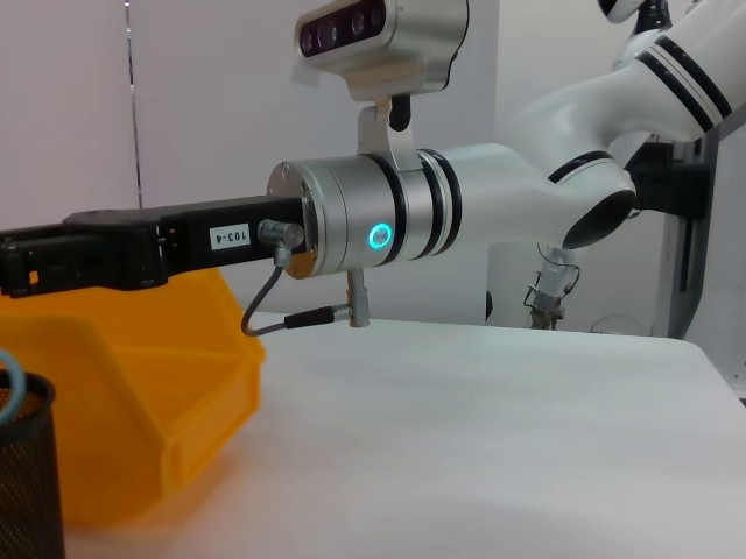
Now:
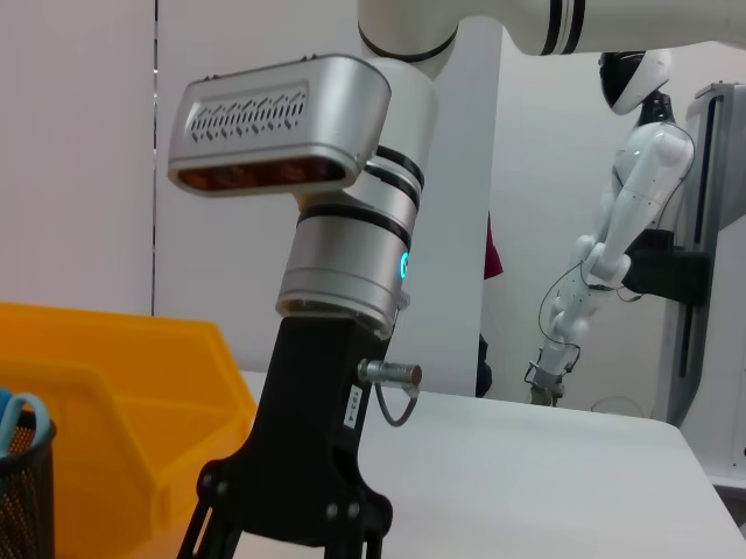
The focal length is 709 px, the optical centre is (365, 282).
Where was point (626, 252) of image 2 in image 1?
[625, 167]
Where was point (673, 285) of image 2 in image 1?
[672, 200]
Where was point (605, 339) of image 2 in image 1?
[604, 258]
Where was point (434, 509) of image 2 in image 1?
[456, 446]
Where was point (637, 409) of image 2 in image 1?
[636, 326]
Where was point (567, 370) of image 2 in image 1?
[566, 292]
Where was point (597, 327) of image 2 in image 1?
[596, 247]
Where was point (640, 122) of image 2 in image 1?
[637, 31]
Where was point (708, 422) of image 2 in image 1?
[709, 335]
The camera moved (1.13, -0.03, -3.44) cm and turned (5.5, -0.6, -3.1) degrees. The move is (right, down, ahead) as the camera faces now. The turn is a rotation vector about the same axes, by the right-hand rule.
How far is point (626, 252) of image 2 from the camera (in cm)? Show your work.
Match in image 1: (625, 167)
Lens distortion: small
Without the rotation = (625, 167) rotated by (-5.5, 0.6, 3.1) degrees = (635, 250)
Parallax in x = 635 − 626 = 9 px, too small to triangulate
Estimated depth ≈ 191.9 cm
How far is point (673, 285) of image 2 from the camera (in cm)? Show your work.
Match in image 1: (672, 200)
Lens distortion: small
Without the rotation = (672, 200) rotated by (-5.5, 0.6, 3.1) degrees = (681, 285)
Parallax in x = 681 − 673 = 8 px, too small to triangulate
Estimated depth ≈ 191.8 cm
